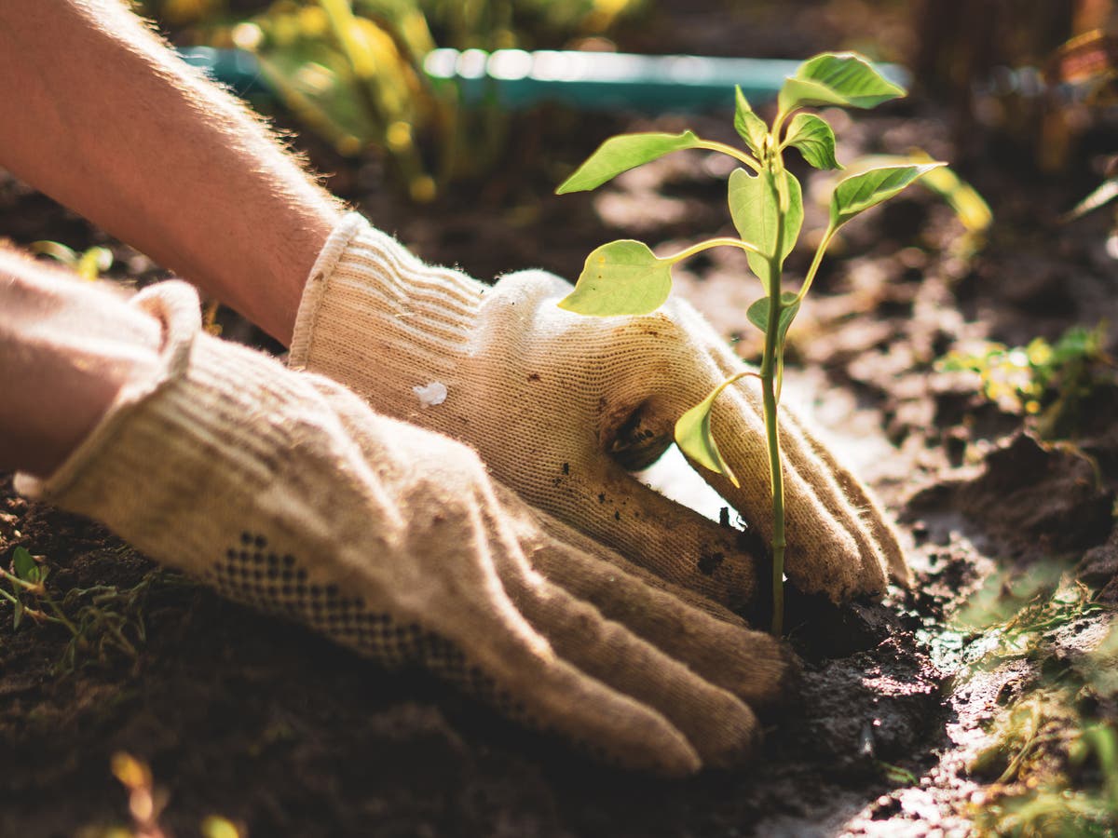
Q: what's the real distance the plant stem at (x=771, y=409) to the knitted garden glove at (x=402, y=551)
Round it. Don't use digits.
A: Twelve centimetres
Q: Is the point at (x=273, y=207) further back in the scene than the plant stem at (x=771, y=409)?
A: Yes
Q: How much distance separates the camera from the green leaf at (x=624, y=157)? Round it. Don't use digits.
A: Forty centimetres
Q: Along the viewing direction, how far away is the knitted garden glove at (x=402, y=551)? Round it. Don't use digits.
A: Forty centimetres
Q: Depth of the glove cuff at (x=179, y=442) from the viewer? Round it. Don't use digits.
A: Thirty-nine centimetres
